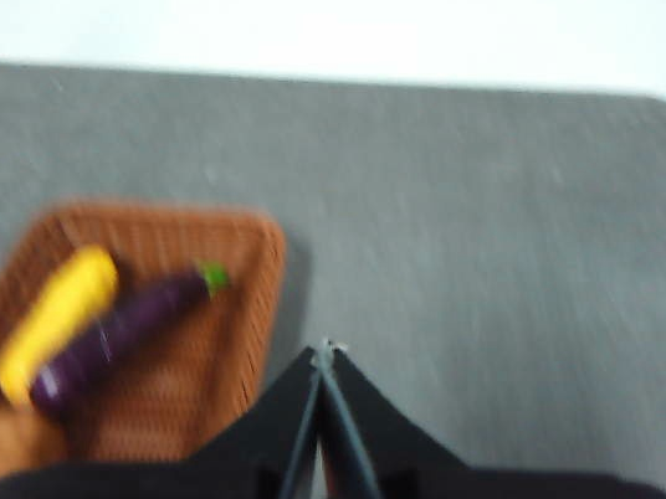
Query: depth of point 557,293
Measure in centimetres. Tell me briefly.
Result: The camera sees point 557,293 at a depth of 47.1 centimetres.
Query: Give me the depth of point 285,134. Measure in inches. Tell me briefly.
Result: Point 285,134 sits 23.2 inches from the camera.
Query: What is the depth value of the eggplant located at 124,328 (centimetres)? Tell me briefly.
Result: The depth of the eggplant located at 124,328 is 34.6 centimetres.
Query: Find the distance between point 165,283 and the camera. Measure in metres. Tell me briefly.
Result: From the viewpoint of this photo, point 165,283 is 0.383 metres away.
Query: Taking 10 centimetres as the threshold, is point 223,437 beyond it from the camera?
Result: No
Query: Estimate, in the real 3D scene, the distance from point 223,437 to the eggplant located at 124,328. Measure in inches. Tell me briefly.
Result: A straight line from point 223,437 to the eggplant located at 124,328 would be 11.2 inches long.
